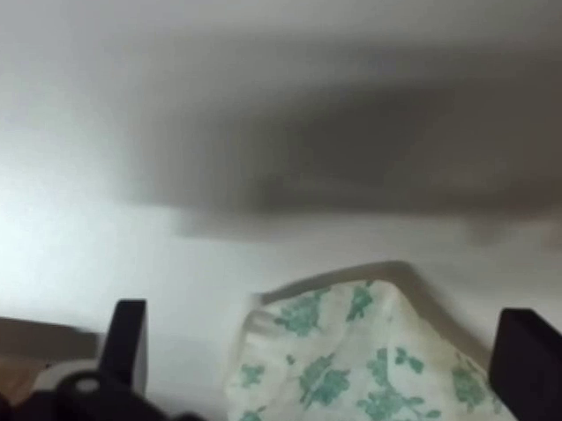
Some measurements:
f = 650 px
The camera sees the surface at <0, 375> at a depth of 19.1 centimetres.
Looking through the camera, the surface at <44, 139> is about 19.4 centimetres away.
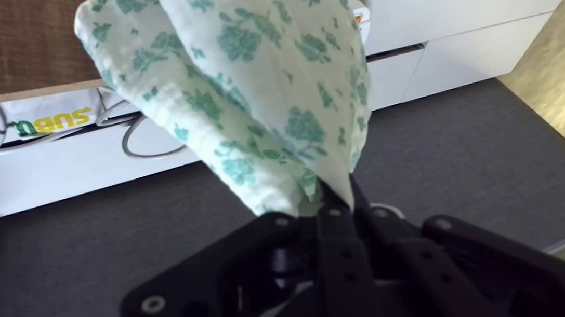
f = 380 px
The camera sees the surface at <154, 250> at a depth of 70.3 centimetres.
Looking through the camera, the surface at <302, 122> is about 14.7 centimetres away.
